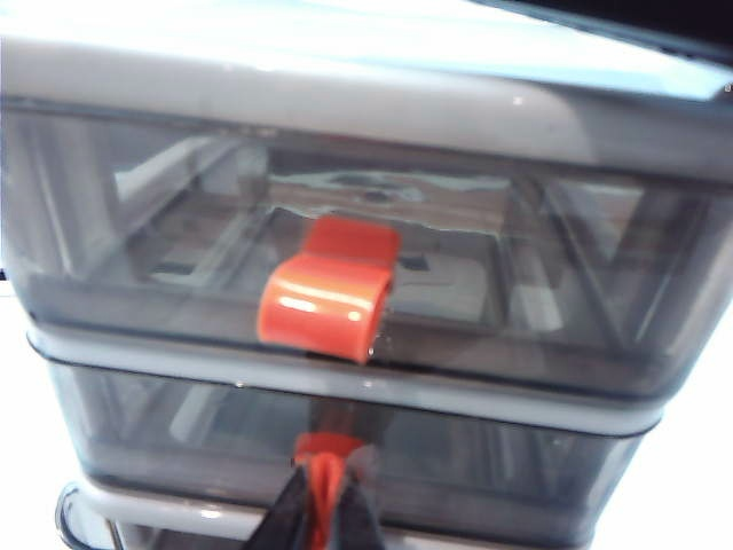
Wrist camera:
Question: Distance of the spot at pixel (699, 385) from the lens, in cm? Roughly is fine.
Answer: 27 centimeters

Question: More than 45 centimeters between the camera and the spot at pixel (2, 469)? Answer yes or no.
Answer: no

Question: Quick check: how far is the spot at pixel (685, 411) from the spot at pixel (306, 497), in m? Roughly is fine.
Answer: 0.23 meters

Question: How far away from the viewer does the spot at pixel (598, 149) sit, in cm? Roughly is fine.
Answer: 9 centimeters

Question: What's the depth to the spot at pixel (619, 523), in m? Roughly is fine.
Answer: 0.20 meters

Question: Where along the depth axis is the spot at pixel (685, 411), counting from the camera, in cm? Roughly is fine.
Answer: 25 centimeters

